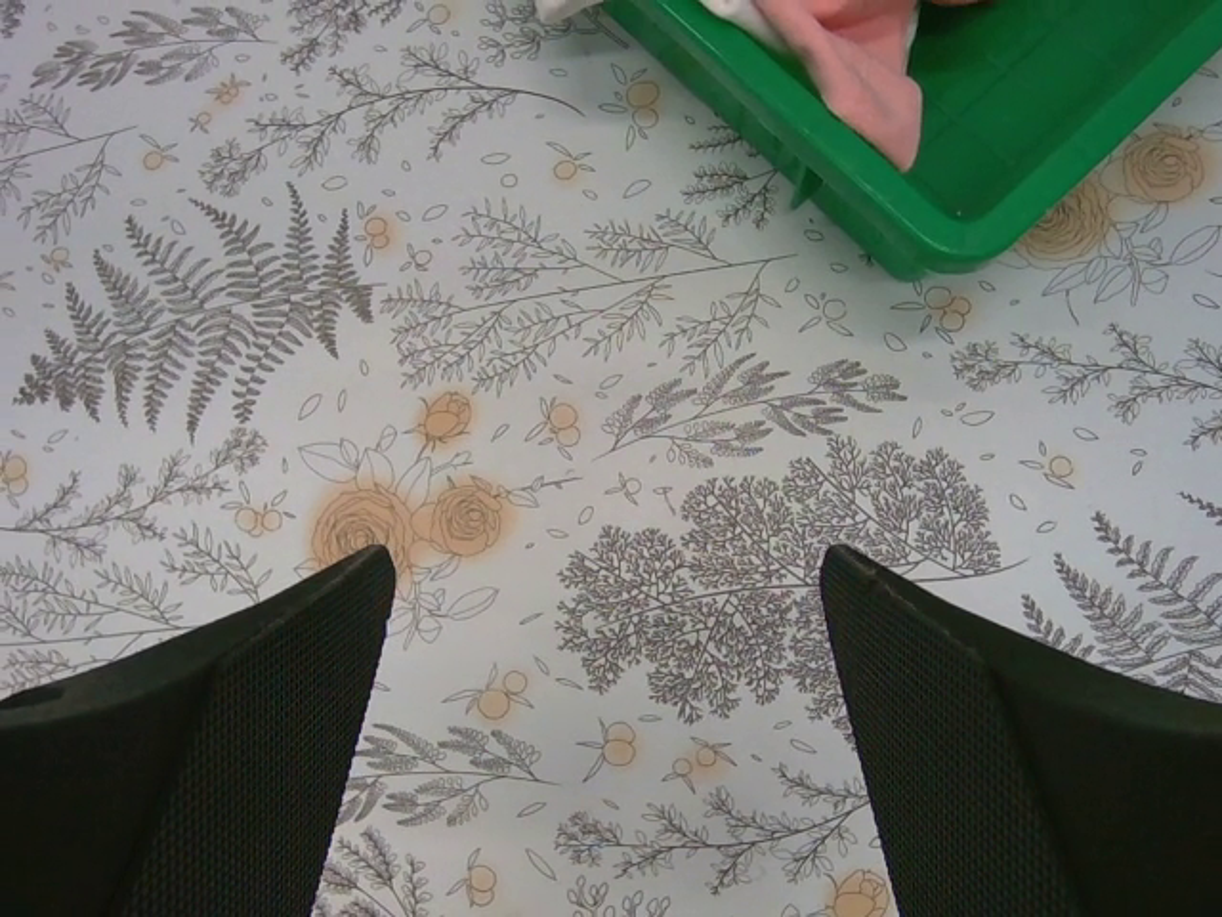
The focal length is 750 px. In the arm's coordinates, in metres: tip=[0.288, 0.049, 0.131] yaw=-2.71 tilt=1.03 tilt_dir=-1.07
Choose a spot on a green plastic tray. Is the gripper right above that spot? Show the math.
Green plastic tray: pixel (1037, 86)
Where the gripper would land: (650, 571)
Error right in the picture ≈ 0.145 m
Error up in the picture ≈ 0.176 m
Picture right, in the arm's axes = (cos(yaw), sin(yaw)) = (cos(-2.71), sin(-2.71)) = (-0.908, -0.418)
Picture up, in the arm's axes = (-sin(yaw), cos(yaw)) = (0.418, -0.908)
Move = error right · picture right + error up · picture up = 0.145 · (-0.908, -0.418) + 0.176 · (0.418, -0.908) = (-0.058, -0.220) m
Goal = tip + move = (0.288, 0.049) + (-0.058, -0.220) = (0.230, -0.171) m
Length of the move = √((-0.058)² + (-0.220)²) = 0.228 m
Lined up (within 0.02 m)? 0.228 ≥ 0.02, so no
